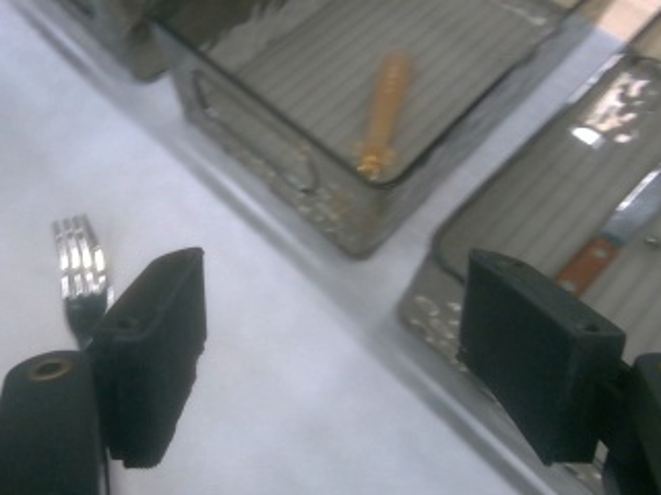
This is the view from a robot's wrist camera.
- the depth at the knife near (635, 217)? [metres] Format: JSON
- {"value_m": 0.263}
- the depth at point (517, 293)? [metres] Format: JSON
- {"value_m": 0.082}
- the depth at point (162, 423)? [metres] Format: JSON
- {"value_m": 0.069}
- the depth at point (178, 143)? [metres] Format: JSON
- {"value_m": 0.267}
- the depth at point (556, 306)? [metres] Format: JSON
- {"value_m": 0.077}
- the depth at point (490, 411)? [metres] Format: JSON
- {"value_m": 0.216}
